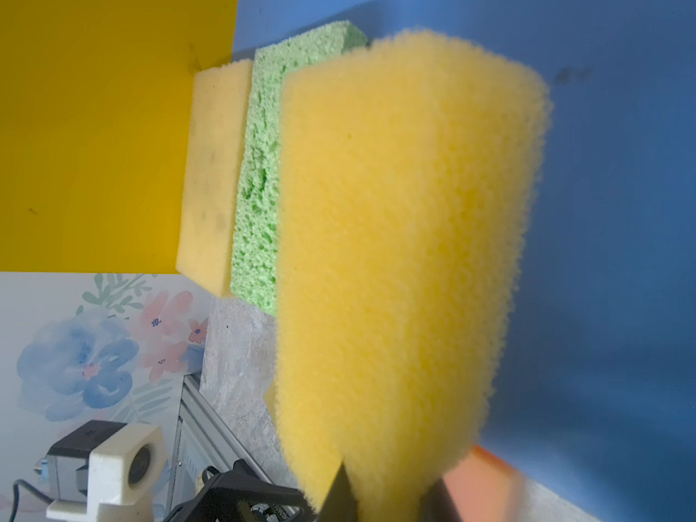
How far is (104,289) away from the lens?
0.56m

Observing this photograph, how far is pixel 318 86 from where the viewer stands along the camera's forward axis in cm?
9.0

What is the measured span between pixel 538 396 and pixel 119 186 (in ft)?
0.78

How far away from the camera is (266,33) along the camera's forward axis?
0.22 metres

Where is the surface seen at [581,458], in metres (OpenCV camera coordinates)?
(0.062, 0.050, 0.091)

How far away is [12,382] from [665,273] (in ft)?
2.24

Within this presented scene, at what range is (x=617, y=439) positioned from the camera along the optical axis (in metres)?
0.09

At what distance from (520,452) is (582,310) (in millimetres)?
44

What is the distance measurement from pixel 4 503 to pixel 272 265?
65.2 centimetres

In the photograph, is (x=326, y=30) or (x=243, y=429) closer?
(x=326, y=30)

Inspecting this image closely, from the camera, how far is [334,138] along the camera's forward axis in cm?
8.5

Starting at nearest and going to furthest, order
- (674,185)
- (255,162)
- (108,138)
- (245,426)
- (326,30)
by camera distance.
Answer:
(674,185)
(326,30)
(255,162)
(108,138)
(245,426)

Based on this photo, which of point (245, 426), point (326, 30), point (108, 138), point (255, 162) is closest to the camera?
point (326, 30)

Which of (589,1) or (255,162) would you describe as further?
(255,162)

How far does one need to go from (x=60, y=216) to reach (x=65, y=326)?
41.2cm

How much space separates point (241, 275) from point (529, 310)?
0.459ft

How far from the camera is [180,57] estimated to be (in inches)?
9.18

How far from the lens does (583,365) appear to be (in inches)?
3.60

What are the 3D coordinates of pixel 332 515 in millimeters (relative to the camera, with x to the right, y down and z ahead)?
(-3, 46, 71)

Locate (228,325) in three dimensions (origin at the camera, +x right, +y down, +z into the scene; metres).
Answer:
(-0.170, 0.088, 0.558)

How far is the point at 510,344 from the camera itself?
0.349 ft

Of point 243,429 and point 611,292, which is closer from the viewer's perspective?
point 611,292

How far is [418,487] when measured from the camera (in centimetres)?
7.3
